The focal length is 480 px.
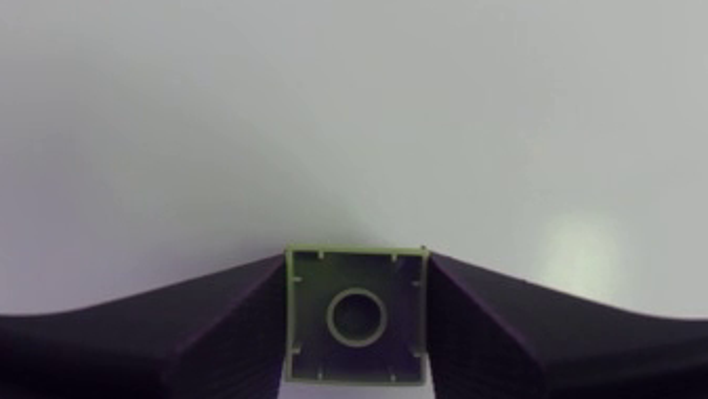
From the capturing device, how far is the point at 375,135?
13.3 cm

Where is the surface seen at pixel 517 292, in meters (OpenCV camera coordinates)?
(0.025, 0.015, 0.070)

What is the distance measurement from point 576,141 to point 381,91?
6.3 cm

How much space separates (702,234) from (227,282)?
0.154 meters

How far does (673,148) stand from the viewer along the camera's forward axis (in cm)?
13.9

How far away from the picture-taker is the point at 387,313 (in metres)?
0.106

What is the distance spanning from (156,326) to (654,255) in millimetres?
145

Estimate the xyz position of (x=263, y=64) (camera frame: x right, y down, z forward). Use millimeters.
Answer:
(-27, -39, 134)

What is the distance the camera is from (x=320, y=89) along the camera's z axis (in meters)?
0.134

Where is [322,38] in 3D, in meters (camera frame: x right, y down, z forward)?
(-0.010, -0.047, 0.136)

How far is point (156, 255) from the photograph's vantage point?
12.4 cm

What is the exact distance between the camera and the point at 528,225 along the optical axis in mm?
132

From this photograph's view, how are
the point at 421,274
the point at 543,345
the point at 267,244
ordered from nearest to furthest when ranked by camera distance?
the point at 543,345
the point at 421,274
the point at 267,244

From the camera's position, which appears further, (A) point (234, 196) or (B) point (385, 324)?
(A) point (234, 196)

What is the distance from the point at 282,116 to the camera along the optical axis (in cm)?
13.2

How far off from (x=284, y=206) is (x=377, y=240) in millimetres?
26

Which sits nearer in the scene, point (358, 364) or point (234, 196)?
point (358, 364)

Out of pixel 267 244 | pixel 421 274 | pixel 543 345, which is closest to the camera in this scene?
pixel 543 345

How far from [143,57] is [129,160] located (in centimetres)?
3.2

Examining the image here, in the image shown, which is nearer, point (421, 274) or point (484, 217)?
point (421, 274)

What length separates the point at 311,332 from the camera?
0.107 metres

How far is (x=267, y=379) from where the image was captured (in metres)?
0.088

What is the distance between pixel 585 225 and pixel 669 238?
35 millimetres
